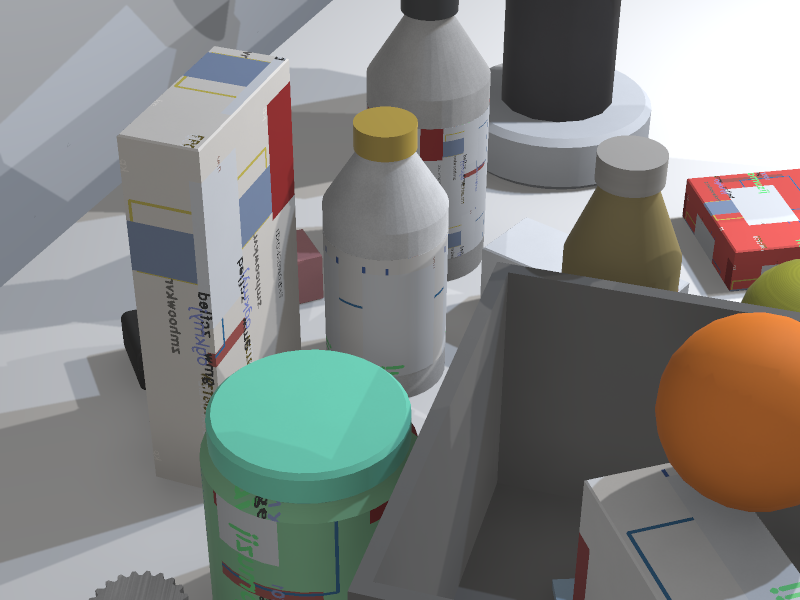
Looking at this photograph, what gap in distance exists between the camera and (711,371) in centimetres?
54.2

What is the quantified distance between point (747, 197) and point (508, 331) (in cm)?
27.2

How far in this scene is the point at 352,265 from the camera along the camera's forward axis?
0.717 meters

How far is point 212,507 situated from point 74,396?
20.2cm

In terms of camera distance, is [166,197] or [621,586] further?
[166,197]

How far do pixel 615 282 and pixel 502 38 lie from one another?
50.6 cm

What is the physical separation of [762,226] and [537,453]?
0.236 meters

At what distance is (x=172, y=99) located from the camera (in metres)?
0.632

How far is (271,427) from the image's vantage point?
0.574 meters

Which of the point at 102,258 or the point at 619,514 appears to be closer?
the point at 619,514

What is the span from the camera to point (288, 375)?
1.969 feet

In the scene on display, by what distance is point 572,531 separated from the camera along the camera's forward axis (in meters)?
0.677

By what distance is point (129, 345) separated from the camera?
2.519 ft

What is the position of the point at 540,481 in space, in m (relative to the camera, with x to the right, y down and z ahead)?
(0.064, 0.083, 0.696)

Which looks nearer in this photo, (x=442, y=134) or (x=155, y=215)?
(x=155, y=215)

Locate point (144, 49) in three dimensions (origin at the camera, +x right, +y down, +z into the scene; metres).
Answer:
(-0.203, -0.199, 1.210)

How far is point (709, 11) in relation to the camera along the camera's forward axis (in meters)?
1.143
